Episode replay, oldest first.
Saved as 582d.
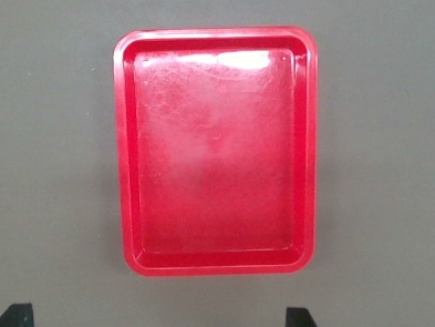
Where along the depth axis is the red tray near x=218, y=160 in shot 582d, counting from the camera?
60.3 cm.
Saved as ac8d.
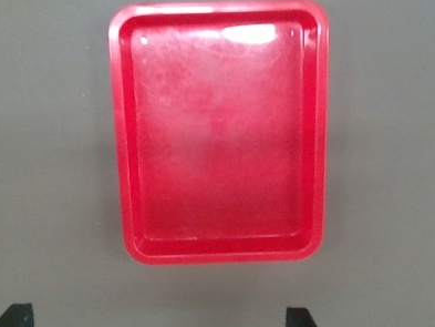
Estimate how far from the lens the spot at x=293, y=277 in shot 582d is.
The depth is 63.8 cm.
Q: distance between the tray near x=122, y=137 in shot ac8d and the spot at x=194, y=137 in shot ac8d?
They're about 9.5 cm apart.
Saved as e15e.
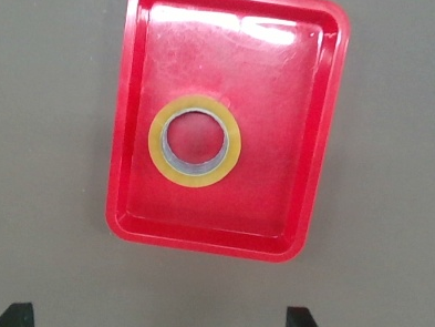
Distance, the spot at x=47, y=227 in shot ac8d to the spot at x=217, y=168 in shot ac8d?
My estimate is 25.2 cm.
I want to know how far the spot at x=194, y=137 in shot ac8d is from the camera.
It's 56.6 cm away.
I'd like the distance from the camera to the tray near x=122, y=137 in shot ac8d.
It's roughly 53.3 cm from the lens.
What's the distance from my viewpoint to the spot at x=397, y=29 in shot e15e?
Approximately 53.7 cm.
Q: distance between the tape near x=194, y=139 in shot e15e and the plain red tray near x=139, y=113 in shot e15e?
Roughly 7.9 cm in a straight line.
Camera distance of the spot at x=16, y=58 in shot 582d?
56.5 cm from the camera.
